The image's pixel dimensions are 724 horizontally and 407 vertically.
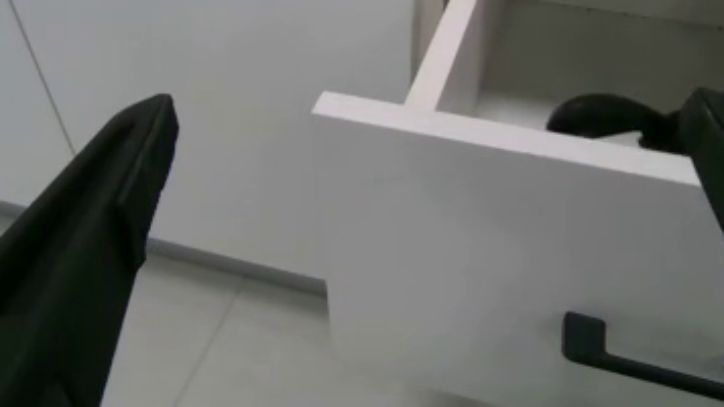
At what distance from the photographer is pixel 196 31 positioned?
1.856ft

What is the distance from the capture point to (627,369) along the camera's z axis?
0.34 metres

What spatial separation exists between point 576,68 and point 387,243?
0.34 metres

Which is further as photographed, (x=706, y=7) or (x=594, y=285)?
(x=706, y=7)

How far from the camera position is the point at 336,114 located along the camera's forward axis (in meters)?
0.31

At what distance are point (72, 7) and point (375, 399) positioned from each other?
19.45 inches

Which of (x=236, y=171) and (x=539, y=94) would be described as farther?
(x=236, y=171)

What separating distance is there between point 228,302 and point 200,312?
35mm

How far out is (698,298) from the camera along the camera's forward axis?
311 mm

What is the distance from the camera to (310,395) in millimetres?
751

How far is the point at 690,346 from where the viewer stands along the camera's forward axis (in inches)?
13.16

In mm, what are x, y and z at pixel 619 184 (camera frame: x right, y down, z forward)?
(109, -8, 284)

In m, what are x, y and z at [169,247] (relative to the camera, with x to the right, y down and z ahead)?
(-0.242, 0.054, 0.855)

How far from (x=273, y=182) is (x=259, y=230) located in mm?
80

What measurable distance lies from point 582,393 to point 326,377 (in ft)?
1.38

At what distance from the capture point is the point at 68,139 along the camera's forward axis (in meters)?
0.71

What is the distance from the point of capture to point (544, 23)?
0.65m

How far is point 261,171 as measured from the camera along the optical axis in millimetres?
657

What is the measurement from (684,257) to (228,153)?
1.489ft

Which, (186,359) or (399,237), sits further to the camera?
(186,359)

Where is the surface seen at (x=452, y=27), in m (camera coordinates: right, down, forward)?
(0.058, -0.114, 0.429)

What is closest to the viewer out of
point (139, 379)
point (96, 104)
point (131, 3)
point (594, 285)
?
point (594, 285)

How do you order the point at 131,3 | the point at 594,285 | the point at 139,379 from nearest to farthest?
the point at 594,285 → the point at 131,3 → the point at 139,379
